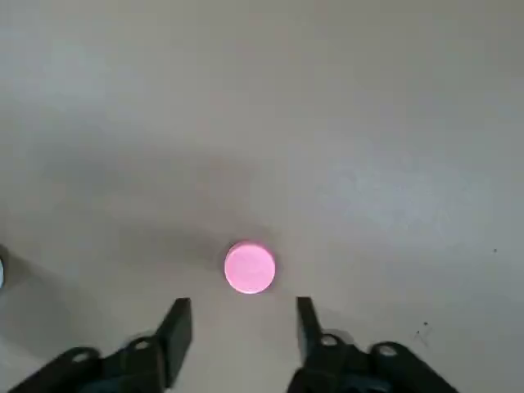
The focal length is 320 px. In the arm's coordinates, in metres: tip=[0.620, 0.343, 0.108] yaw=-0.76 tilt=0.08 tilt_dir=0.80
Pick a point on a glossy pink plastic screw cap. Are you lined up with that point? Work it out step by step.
Glossy pink plastic screw cap: at (250, 262)
Spot straight below the gripper: (252, 265)
Gap right in the picture ~ -0.001 m
Gap up in the picture ~ 0.001 m
Picture right, in the arm's axes = (cos(yaw), sin(yaw)) = (cos(-0.76), sin(-0.76)) = (0.725, -0.689)
Picture up, in the arm's axes = (-sin(yaw), cos(yaw)) = (0.689, 0.725)
Move = gap right * picture right + gap up * picture up = -0.001 * (0.725, -0.689) + 0.001 * (0.689, 0.725) = (0.000, 0.001) m
Goal = tip + move = (0.620, 0.343) + (0.000, 0.001) = (0.620, 0.344) m
Length of the move = sqrt(0.000**2 + 0.001**2) = 0.001 m
Lined up (within 0.02 m)? 0.001 < 0.02, so yes
